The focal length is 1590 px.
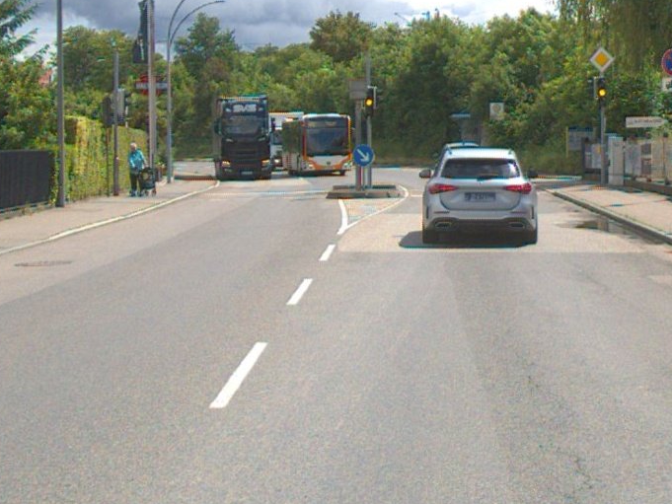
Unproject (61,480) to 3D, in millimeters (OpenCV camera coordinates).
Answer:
(-1256, 998, 7572)

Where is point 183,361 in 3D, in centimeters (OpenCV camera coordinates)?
(-108, 74, 1162)

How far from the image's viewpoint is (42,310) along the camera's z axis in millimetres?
16122

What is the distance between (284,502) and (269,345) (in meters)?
5.52

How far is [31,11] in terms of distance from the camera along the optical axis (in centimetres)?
4890

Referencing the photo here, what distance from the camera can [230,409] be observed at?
31.5 feet

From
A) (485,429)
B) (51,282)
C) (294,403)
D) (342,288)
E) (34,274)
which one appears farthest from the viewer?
(34,274)

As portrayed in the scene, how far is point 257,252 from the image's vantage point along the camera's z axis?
78.5ft

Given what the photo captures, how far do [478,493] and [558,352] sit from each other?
16.5 feet

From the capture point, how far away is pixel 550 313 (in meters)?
15.0

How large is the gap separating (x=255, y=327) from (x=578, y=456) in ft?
19.1

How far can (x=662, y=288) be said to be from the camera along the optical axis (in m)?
17.7

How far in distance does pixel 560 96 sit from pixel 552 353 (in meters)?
67.0

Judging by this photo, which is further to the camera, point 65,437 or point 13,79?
point 13,79

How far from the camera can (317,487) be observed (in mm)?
7256

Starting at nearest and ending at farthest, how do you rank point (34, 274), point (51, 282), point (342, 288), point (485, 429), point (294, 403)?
1. point (485, 429)
2. point (294, 403)
3. point (342, 288)
4. point (51, 282)
5. point (34, 274)

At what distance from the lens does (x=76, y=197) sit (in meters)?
42.9

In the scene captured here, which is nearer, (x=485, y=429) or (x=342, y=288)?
(x=485, y=429)

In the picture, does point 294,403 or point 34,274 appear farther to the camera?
point 34,274

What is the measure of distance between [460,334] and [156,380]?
358cm

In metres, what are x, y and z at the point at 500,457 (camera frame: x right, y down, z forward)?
(0.82, 0.98, 7.99)

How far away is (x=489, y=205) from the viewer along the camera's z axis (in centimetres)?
2361

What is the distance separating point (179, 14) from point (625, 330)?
56352 millimetres
